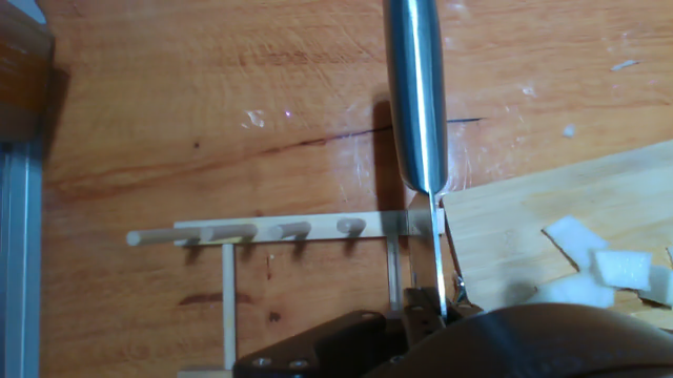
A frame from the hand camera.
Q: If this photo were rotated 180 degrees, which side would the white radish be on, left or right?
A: Left
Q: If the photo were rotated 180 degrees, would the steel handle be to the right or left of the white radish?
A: Right
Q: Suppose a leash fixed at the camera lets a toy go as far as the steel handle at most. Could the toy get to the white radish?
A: No
